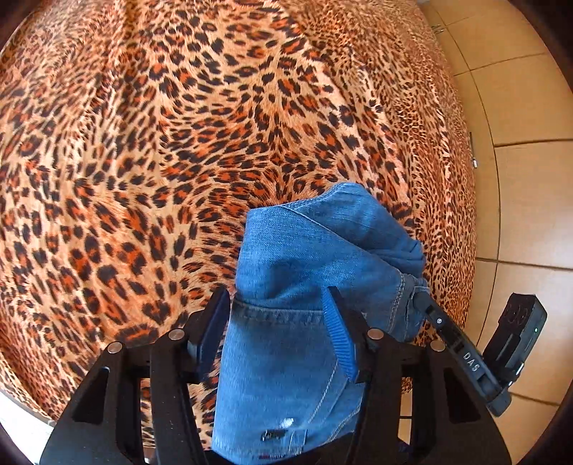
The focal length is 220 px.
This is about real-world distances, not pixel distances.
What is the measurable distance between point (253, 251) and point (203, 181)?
0.185 feet

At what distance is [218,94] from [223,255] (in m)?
0.118

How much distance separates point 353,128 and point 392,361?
0.620 ft

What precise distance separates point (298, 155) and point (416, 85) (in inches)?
11.45

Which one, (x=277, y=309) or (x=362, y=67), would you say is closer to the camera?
(x=277, y=309)

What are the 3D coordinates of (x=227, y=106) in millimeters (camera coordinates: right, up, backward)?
(-37, 94, -139)

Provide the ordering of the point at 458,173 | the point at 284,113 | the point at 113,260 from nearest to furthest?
the point at 113,260 < the point at 284,113 < the point at 458,173

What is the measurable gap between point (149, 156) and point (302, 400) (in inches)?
7.72

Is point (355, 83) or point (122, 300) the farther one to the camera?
point (355, 83)

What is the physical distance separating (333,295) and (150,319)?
11.7 centimetres

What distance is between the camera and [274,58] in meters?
0.151

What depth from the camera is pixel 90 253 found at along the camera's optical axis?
10.4 cm

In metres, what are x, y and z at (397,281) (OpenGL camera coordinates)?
(0.097, -0.037, -0.156)

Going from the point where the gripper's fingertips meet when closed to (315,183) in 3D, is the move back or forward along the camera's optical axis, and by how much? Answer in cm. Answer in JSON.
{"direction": "forward", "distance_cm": 4.0}

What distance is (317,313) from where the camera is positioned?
5.14 inches

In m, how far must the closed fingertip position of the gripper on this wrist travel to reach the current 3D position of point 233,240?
0.045

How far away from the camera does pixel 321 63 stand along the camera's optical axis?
17.0cm

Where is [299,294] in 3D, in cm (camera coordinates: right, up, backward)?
(1.4, -3.6, -13.0)

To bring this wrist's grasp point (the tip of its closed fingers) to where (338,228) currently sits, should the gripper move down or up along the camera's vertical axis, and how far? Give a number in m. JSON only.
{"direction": "up", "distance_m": 0.040}

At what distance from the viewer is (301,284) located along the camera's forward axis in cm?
13.1

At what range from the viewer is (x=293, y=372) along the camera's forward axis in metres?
0.122

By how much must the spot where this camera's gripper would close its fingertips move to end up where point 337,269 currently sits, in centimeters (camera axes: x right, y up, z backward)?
(3.9, 1.3, -0.6)

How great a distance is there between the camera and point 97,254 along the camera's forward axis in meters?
0.107

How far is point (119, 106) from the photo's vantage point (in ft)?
0.350

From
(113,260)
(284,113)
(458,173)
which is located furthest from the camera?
(458,173)

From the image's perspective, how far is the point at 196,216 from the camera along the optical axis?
0.438 ft

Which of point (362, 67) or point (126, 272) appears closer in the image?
point (126, 272)
